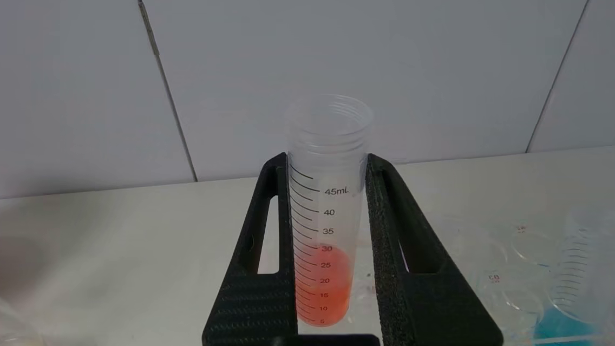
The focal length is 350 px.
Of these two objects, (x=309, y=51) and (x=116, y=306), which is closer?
(x=116, y=306)

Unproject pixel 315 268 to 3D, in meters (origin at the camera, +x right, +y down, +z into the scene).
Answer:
(0.003, 0.037, 0.134)

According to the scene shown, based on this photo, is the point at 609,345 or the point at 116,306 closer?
the point at 609,345

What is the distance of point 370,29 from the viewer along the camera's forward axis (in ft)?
1.098

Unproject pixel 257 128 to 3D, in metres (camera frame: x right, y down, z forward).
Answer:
(-0.056, -0.049, 0.389)

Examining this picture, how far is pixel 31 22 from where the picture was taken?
30.1 centimetres

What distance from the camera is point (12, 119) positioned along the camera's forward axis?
1.157ft

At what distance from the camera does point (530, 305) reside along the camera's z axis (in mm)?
275

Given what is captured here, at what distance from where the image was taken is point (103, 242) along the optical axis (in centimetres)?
34.9

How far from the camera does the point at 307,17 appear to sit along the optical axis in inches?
12.70

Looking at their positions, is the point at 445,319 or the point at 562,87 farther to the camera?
the point at 562,87

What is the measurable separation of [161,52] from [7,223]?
0.871 ft

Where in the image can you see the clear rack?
(519, 245)

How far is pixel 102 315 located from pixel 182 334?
7.6cm

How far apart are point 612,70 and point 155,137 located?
0.504m

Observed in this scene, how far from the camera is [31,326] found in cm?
27.7

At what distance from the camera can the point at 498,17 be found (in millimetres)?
339

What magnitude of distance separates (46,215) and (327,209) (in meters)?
0.404
